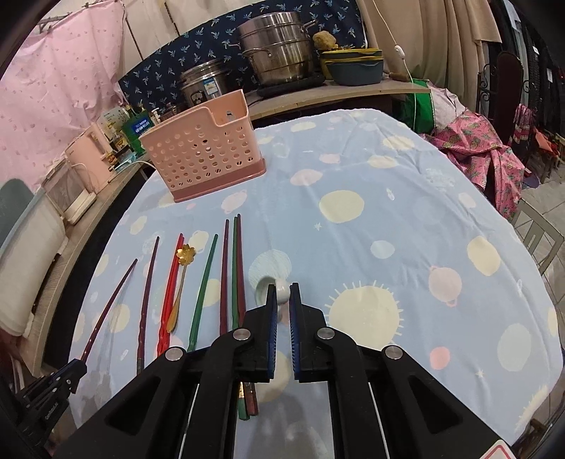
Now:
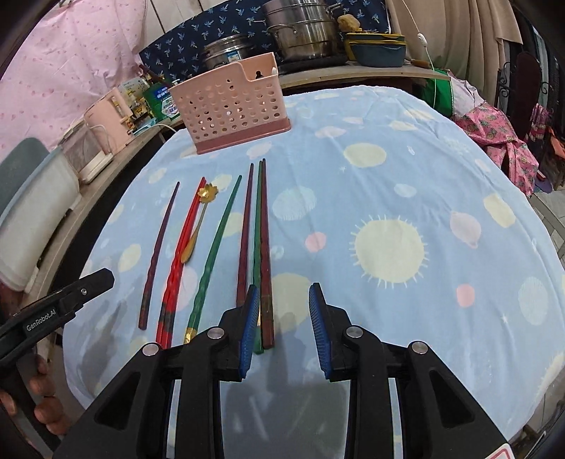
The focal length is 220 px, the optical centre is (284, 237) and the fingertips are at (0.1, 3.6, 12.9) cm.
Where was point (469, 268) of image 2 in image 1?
[446, 329]
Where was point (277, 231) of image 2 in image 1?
[254, 302]
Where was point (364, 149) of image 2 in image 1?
[340, 199]
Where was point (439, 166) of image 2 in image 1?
[420, 211]
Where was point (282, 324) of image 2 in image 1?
[264, 397]
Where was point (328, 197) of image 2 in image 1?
[303, 262]
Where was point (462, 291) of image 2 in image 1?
[436, 355]
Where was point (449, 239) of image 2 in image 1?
[426, 302]
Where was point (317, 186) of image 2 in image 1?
[293, 248]
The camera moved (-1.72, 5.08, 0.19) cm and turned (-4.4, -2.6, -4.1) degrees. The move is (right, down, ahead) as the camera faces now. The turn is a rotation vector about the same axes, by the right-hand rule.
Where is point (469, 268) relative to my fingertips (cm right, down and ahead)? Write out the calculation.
Same point in image 1: (446, 329)
Lens distortion: too large to triangulate
Depth ≈ 12.9 cm
Right of the camera ≈ 15.1 cm
Down from the camera ≈ 2.5 cm
Offset = (right, down, depth) − fingertips = (15.1, 2.5, 12.9) − (0.1, 3.6, 12.9) = (15.0, -1.1, 0.0) cm
Between the fingers? no
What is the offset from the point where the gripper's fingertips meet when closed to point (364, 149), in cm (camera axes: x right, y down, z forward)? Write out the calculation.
Same point in image 1: (340, 199)
Lens distortion: too large to triangulate
Depth ≈ 25.2 cm
Right of the camera ≈ 10.3 cm
Down from the camera ≈ -11.2 cm
Offset = (right, down, depth) − fingertips = (10.3, -11.2, 25.2) − (0.1, 3.6, 12.9) = (10.2, -14.8, 12.3) cm
Between the fingers? no
